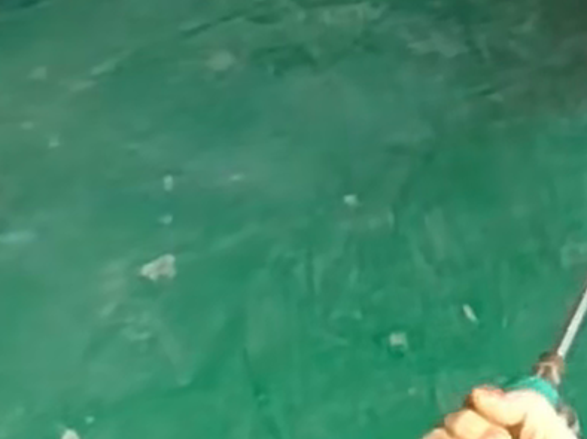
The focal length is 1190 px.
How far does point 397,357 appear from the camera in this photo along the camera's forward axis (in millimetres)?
1467

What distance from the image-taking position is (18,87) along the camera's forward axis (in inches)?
69.82

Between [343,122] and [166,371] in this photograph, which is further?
[343,122]

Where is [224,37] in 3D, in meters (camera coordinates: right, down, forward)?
(-0.109, -0.286, 1.863)

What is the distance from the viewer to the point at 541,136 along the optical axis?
1736mm

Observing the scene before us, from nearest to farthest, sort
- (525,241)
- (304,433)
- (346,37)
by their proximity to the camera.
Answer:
(304,433)
(525,241)
(346,37)

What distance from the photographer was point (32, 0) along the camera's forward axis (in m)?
1.894

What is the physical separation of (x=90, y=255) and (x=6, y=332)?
0.148m

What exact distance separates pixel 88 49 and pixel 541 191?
0.726 m

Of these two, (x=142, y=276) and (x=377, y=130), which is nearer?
(x=142, y=276)

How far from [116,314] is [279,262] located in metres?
0.216

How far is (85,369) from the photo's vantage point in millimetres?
1448

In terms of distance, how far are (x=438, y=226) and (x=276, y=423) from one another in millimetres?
357

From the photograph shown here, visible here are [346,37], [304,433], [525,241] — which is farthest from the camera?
[346,37]

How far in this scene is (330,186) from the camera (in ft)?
5.360

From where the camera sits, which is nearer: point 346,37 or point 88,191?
point 88,191

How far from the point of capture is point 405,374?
57.38 inches

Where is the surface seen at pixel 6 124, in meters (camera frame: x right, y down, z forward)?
(-0.410, -0.138, 1.726)

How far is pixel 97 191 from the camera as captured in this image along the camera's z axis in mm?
1637

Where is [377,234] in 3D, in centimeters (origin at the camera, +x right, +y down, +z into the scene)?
(11.2, 2.0, 158.0)

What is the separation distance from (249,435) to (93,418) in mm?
187

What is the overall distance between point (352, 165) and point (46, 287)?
445 mm

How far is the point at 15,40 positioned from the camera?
1.829 metres
